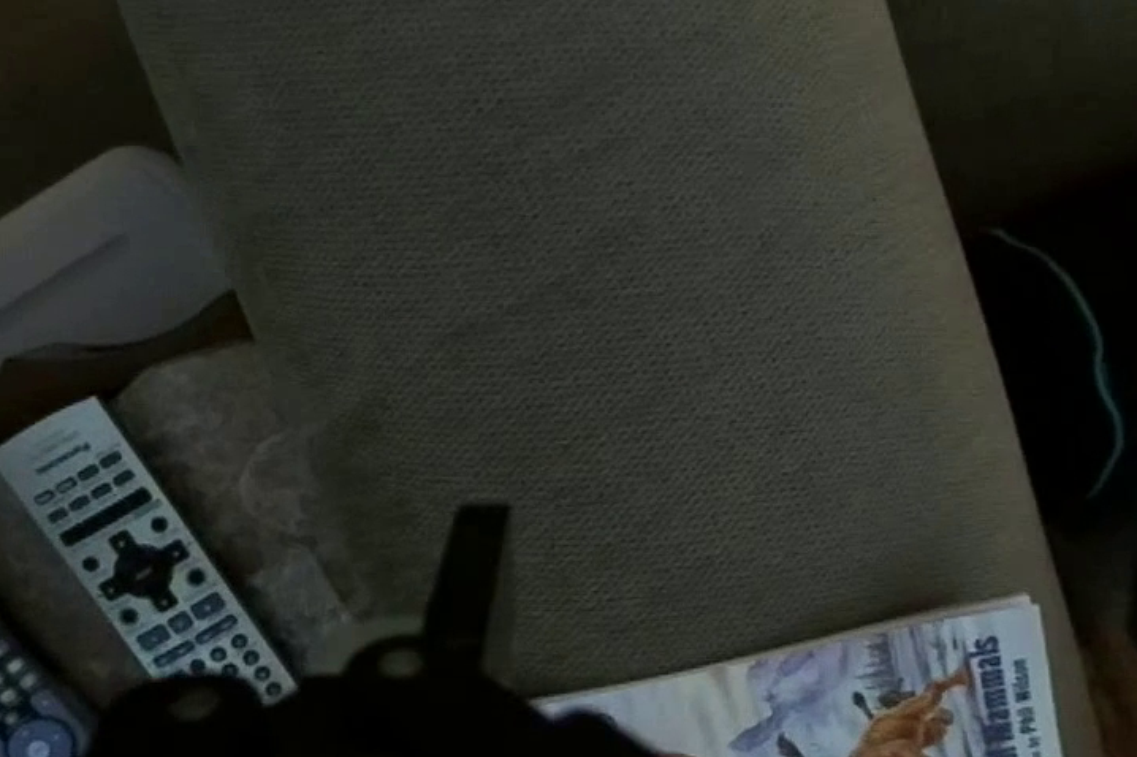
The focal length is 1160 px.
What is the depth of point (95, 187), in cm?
86.1
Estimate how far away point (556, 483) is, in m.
0.389
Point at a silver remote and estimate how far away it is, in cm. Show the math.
Pixel: (79, 479)
Endpoints: (97, 603), (193, 535)
Size in pixels = √((193 − 97)² + (603 − 535)²) = 118 px
Real size ≈ 4.8 cm
Distance from the camera = focal length × real size ÷ size in pixels = 1160 × 4.8 ÷ 118 = 47.2 cm
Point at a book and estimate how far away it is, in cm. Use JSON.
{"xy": [897, 708], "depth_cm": 40.5}
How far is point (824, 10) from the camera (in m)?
0.391
